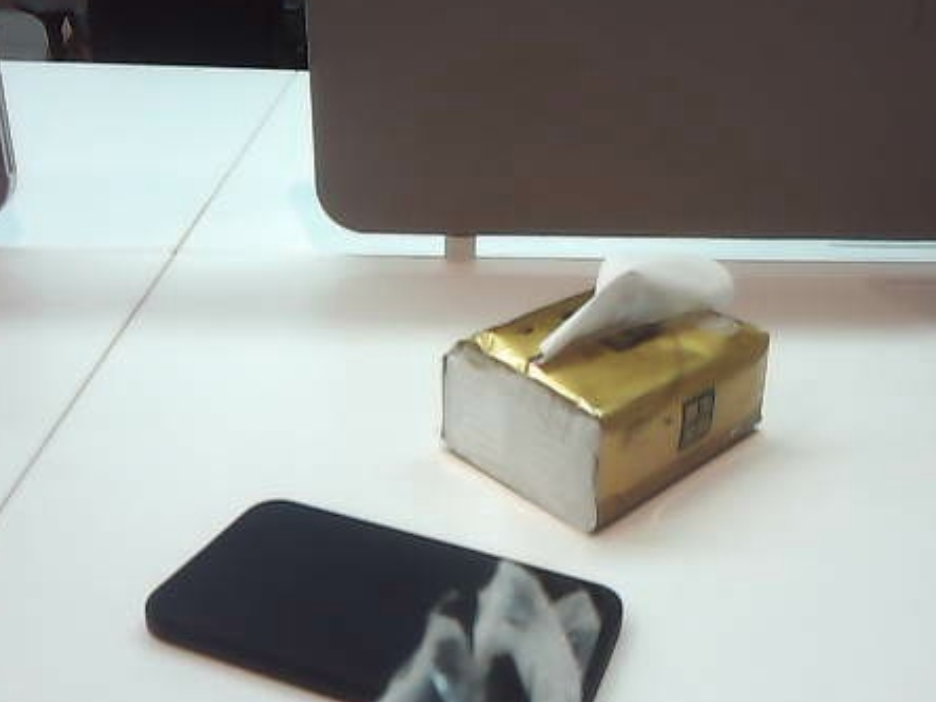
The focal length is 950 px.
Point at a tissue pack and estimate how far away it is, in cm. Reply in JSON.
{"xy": [587, 431], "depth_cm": 39.5}
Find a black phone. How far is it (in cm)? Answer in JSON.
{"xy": [317, 599], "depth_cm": 35.1}
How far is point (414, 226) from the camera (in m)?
0.69
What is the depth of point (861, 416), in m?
0.52
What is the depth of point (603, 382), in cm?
41.4
